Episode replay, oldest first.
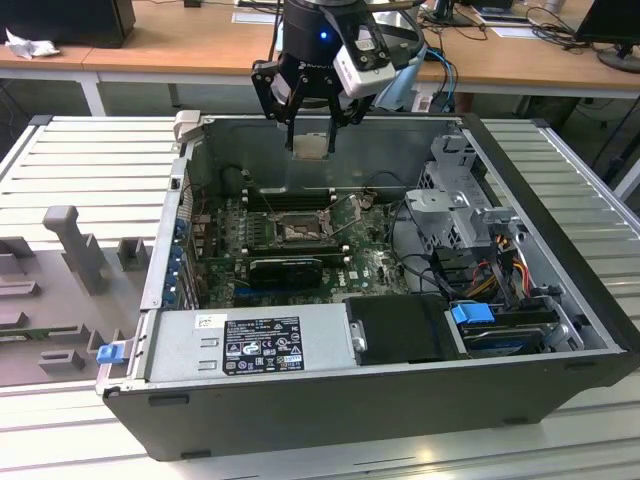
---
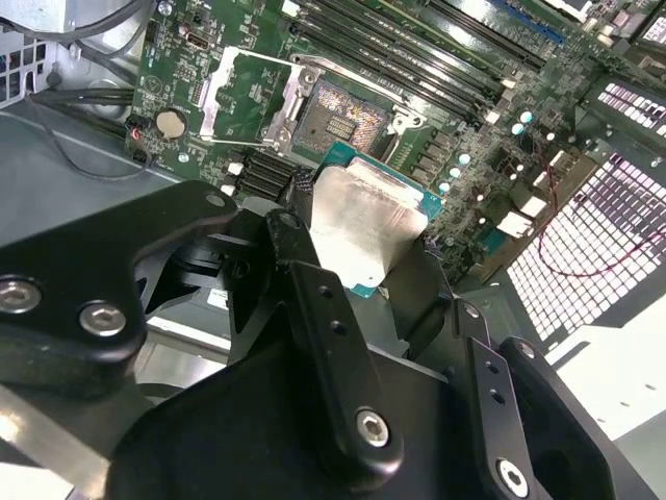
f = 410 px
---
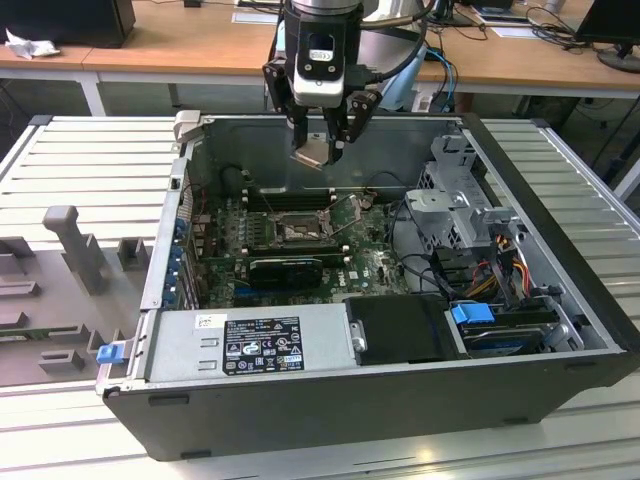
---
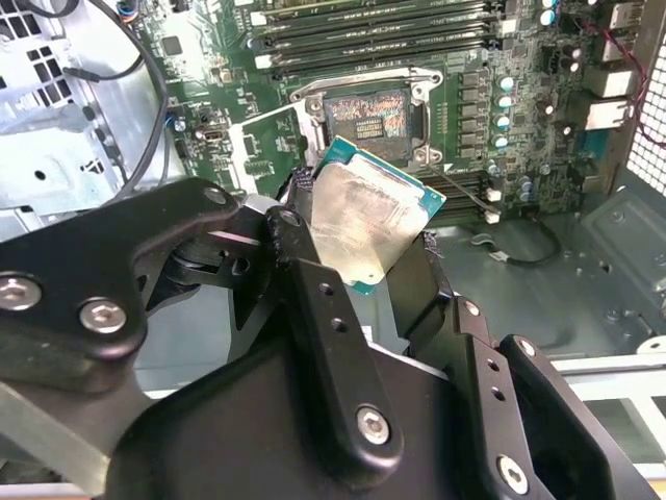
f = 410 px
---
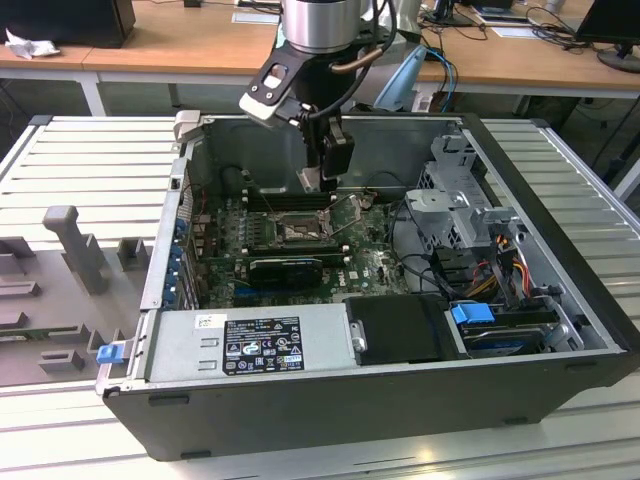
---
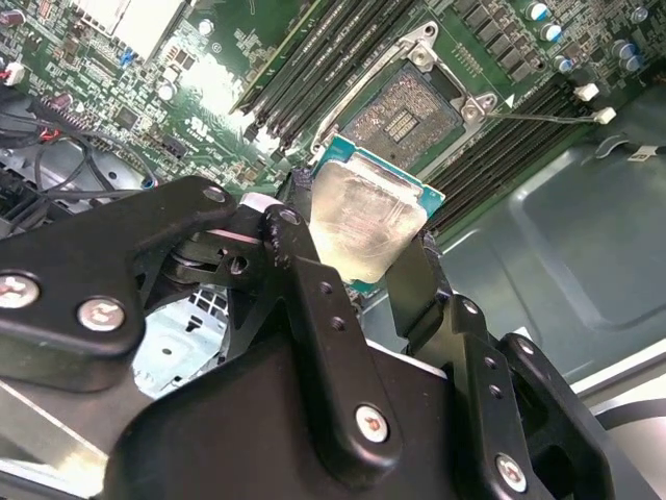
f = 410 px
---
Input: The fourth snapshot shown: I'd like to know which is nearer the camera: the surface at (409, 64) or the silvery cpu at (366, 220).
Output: The silvery cpu at (366, 220)
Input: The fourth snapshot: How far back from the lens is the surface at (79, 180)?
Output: 23.2 centimetres
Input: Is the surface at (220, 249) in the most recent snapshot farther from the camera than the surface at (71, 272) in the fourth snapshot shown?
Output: Yep
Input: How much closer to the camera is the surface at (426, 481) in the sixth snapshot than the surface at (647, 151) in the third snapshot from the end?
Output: 17.9 centimetres
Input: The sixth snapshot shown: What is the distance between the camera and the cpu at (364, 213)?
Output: 14.4 centimetres
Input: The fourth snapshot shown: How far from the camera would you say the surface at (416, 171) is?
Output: 31.2 centimetres
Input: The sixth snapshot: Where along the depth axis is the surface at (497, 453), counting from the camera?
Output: 6.9 centimetres
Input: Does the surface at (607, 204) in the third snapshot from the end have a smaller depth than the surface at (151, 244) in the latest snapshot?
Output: Nope
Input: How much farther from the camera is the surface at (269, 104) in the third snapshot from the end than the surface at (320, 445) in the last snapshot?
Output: 22.5 centimetres
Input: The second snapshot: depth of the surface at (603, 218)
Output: 25.7 centimetres
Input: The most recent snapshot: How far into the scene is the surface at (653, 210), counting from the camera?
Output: 20.2 centimetres
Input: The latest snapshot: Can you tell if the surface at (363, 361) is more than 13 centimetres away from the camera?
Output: Nope
